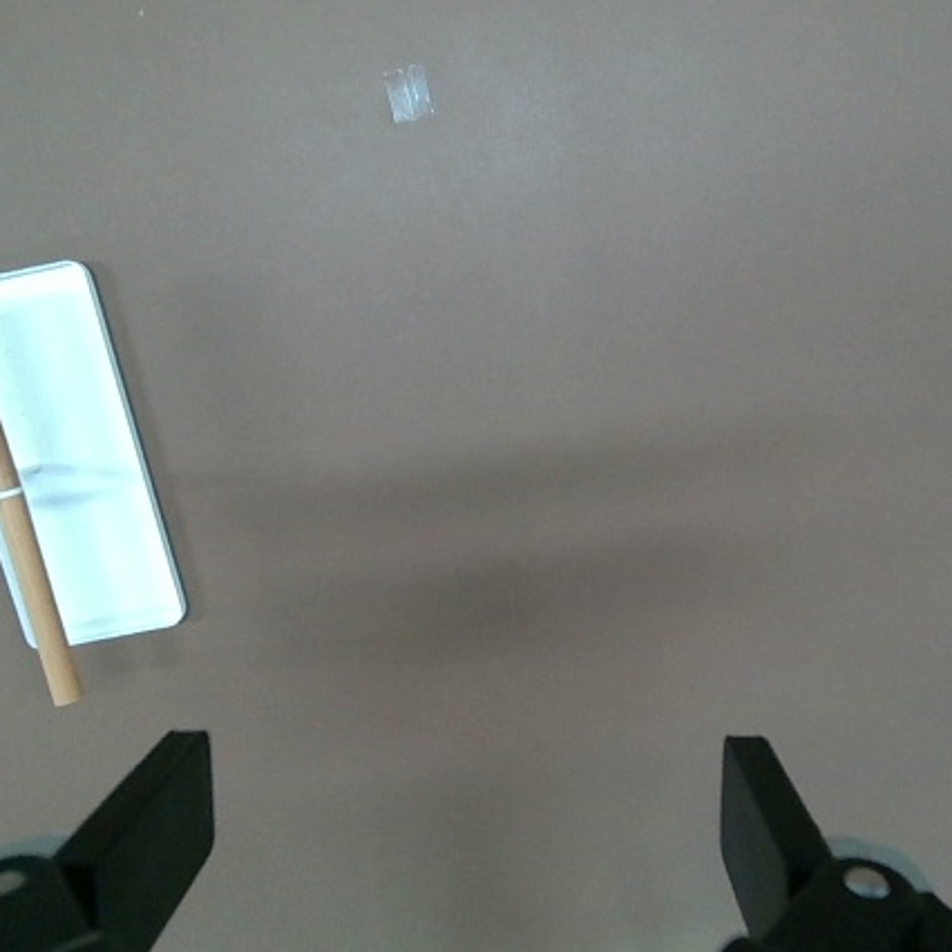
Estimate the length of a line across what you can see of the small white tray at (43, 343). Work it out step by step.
Real size ≈ 24.0 cm
Opposite edges: (22, 272), (127, 632)
Apparent size = √((127 − 22)² + (632 − 272)²) = 375 px
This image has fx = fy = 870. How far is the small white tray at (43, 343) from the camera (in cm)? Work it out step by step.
Distance from the camera = focal length × real size ÷ apparent size = 870 × 24.0 ÷ 375 = 55.7 cm
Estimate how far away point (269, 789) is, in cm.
59.7
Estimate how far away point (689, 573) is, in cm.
57.1
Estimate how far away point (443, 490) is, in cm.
55.9
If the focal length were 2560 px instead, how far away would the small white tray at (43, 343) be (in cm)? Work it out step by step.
Distance from the camera = focal length × real size ÷ apparent size = 2560 × 24.0 ÷ 375 = 163.8 cm
